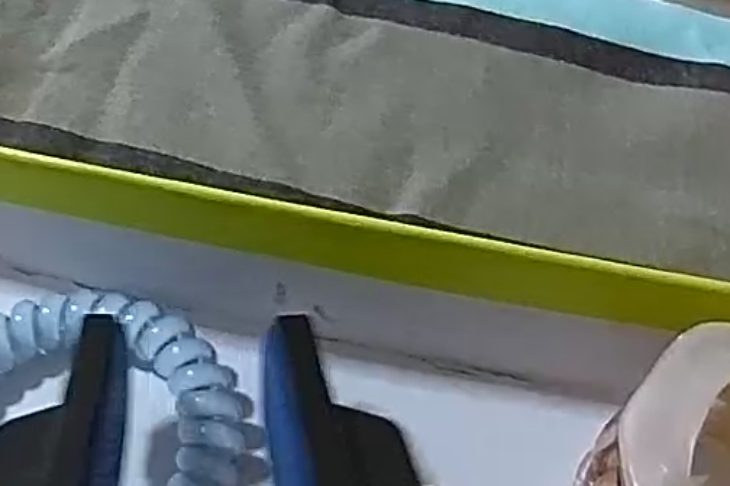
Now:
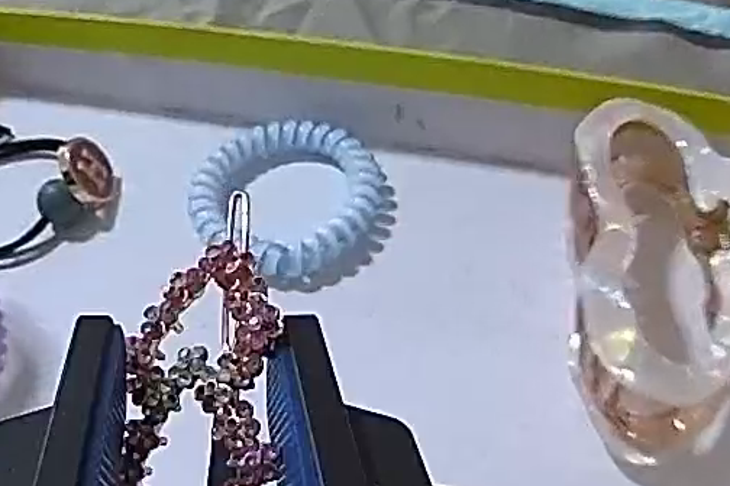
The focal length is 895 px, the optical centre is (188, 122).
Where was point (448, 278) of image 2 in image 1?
out of view
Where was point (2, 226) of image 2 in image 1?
out of view
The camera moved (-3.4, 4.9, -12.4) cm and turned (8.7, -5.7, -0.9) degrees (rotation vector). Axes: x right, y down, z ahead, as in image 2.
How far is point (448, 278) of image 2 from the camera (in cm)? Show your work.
Match in image 1: out of view, so can't triangulate
Estimated depth ≈ 22.2 cm
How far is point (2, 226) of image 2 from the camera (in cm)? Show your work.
Match in image 1: out of view, so can't triangulate
Estimated depth ≈ 25.9 cm
